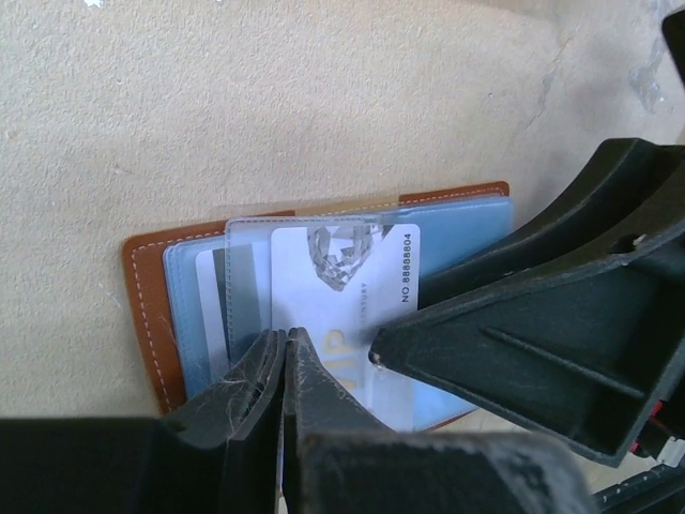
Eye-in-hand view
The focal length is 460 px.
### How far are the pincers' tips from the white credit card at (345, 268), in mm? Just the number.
31

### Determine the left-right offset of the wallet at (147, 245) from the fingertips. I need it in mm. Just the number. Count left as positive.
40

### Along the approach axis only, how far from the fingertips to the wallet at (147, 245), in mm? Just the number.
13

